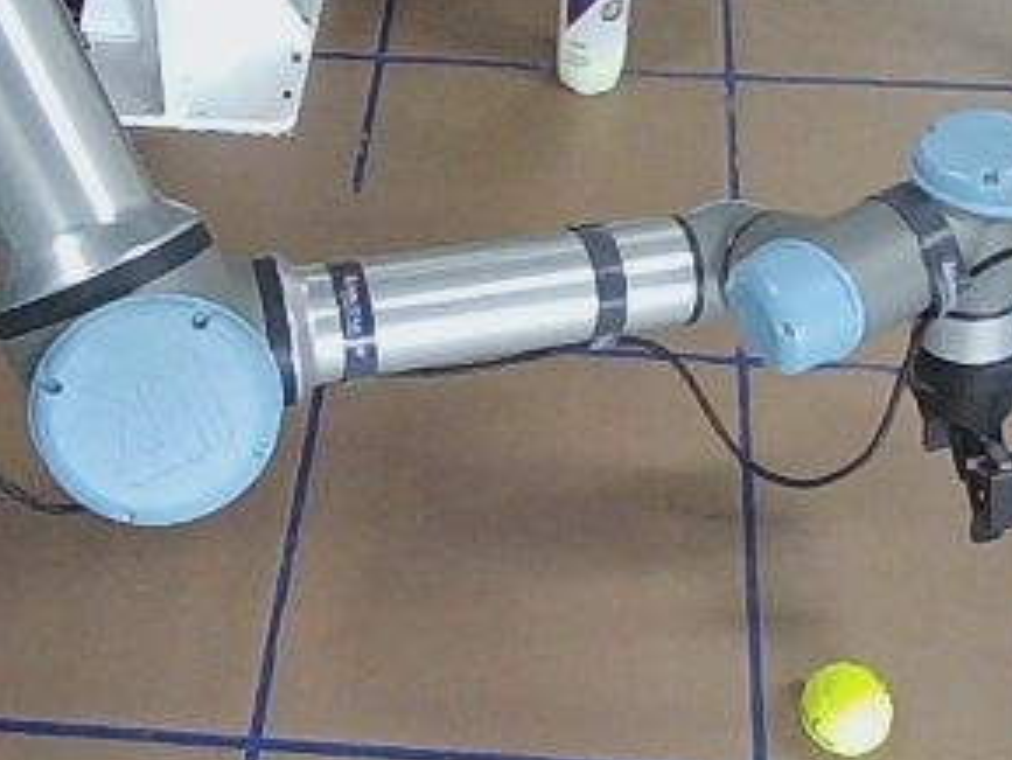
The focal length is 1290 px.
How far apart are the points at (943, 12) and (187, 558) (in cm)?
106.8
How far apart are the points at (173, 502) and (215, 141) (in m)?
0.849
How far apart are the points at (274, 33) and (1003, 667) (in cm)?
98.6
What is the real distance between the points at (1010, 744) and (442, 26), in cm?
97.4
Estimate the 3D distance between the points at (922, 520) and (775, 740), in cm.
25.0
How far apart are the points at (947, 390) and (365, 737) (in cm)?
51.6
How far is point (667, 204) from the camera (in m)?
1.350
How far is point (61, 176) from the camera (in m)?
0.601
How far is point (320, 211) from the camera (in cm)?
135.1
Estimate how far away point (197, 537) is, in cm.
112.5
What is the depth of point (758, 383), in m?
1.226
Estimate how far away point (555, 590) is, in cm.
109.4
